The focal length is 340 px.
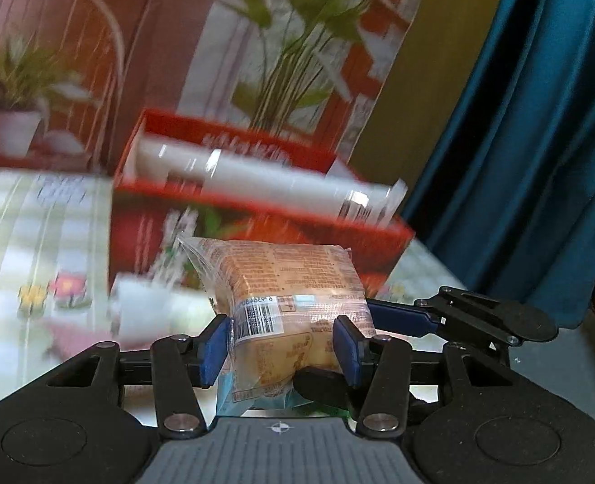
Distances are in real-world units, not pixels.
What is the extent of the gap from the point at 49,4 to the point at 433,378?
0.659 metres

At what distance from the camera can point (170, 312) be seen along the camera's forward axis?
252 millimetres

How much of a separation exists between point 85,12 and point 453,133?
2.835ft

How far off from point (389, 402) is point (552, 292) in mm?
627

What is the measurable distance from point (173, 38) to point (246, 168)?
377mm

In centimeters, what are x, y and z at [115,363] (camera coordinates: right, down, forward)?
(-5.0, 3.4, 7.9)

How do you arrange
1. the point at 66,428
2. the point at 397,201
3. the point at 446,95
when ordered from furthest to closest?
the point at 446,95 → the point at 397,201 → the point at 66,428

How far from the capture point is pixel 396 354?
0.299 ft

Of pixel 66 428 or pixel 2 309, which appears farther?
pixel 2 309

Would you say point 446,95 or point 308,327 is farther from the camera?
point 446,95

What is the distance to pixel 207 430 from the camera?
59mm

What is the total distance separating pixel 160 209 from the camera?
0.255 m

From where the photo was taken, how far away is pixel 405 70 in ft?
2.182

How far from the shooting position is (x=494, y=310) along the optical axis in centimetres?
19.7

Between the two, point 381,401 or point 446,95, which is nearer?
point 381,401

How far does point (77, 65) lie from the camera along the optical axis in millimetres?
422

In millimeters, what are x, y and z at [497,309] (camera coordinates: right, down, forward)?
(137, 46, 198)

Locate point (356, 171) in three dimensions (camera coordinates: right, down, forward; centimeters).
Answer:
(14.3, -16.8, 79.2)

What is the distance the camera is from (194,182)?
0.260 m

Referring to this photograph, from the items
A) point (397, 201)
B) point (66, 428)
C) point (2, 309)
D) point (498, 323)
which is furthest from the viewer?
point (397, 201)

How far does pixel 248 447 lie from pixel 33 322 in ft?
0.940

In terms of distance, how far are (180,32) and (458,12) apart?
641 mm

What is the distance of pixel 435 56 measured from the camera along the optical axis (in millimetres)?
669
